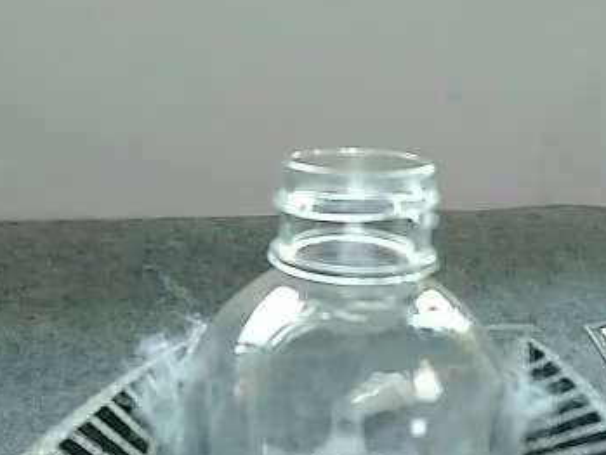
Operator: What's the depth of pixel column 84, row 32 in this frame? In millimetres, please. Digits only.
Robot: 418
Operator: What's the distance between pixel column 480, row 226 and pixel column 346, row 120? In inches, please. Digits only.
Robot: 4.8
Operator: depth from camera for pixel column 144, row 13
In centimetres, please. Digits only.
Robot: 42.5
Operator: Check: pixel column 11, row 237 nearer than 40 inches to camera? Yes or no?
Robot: Yes
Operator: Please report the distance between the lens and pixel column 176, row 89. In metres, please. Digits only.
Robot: 0.453
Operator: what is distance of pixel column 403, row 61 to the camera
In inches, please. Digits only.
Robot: 19.7
